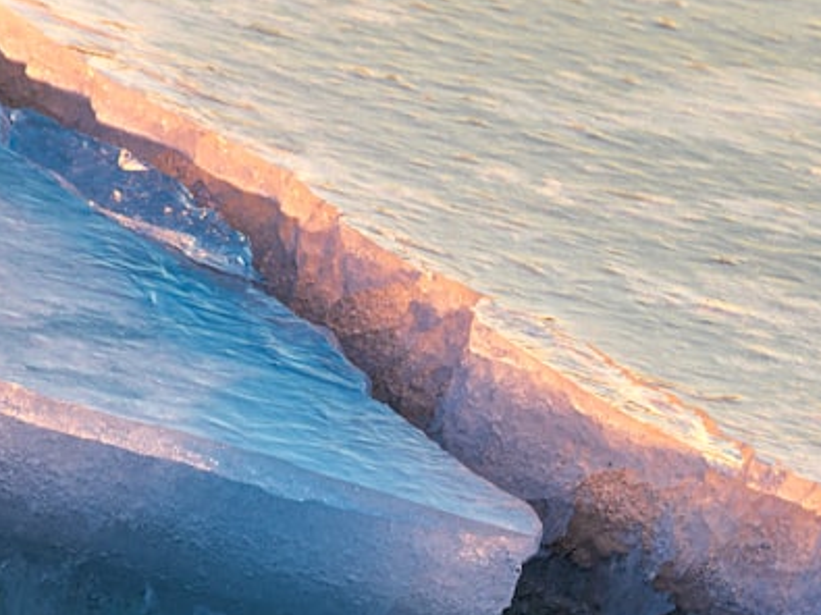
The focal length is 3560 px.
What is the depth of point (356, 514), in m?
4.035
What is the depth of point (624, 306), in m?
4.501
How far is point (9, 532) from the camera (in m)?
4.000
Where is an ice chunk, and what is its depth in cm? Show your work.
Pixel: (129, 192)
Edges: (3, 117), (254, 266)
Size in pixels = √((254 - 3)² + (266 - 117)²) = 292 px
Real size ≈ 38.0 cm
Depth = focal length × real size / size in pixels = 3560 × 38.0 / 292 = 463.3 cm
